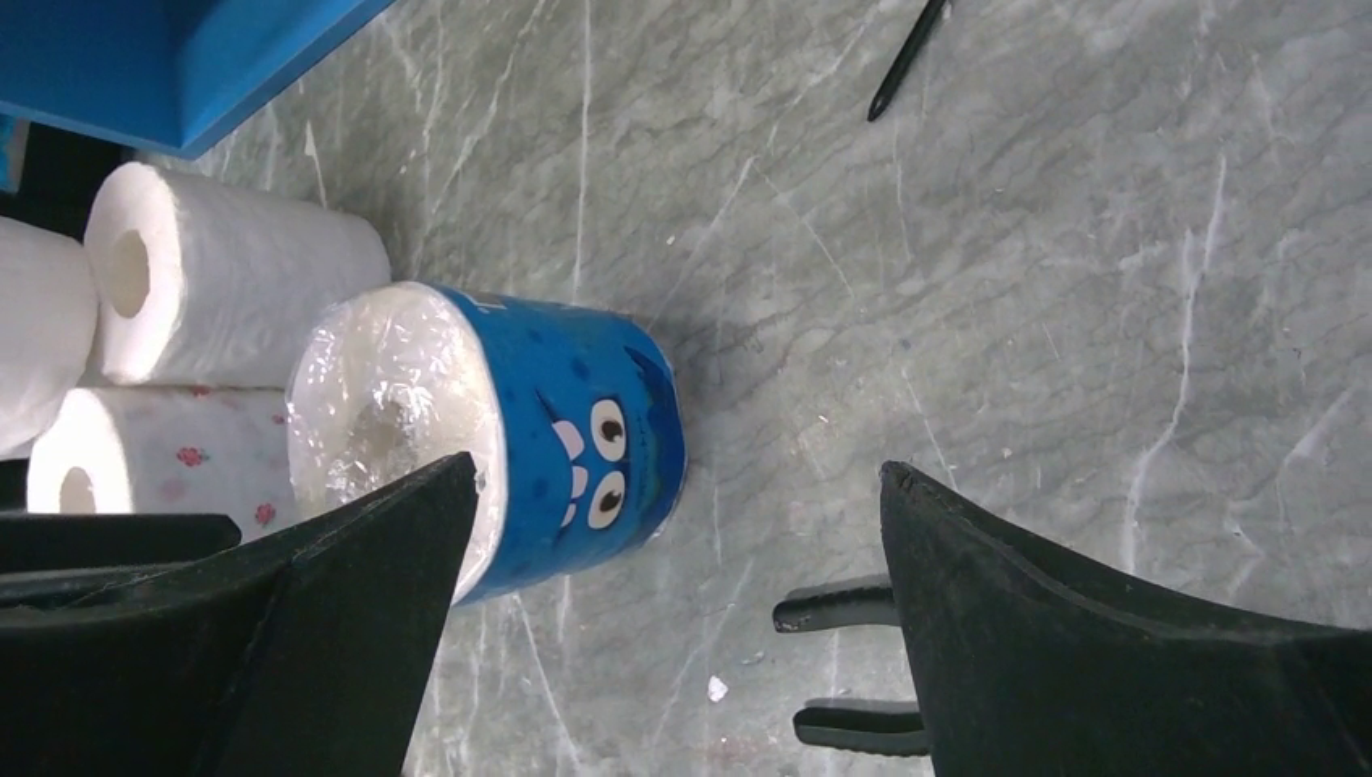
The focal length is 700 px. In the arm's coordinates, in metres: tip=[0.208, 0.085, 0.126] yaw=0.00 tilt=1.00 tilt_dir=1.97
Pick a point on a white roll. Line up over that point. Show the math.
White roll: at (225, 263)
Where the gripper would land: (858, 443)
Error right in the image ≈ -0.254 m
Error up in the image ≈ 0.075 m
Image right, in the arm's axes = (cos(yaw), sin(yaw)) = (cos(0.00), sin(0.00)) = (1.000, 0.000)
Image up, in the arm's axes = (-sin(yaw), cos(yaw)) = (0.000, 1.000)
Move = error right × image right + error up × image up = -0.254 × (1.000, 0.000) + 0.075 × (0.000, 1.000) = (-0.254, 0.075) m
New position = tip + move = (0.208, 0.085) + (-0.254, 0.075) = (-0.046, 0.160) m
Length of the move = √((-0.254)² + 0.075²) = 0.265 m
Lined up before the move (within 0.02 m)? 0.265 ≥ 0.02, so no
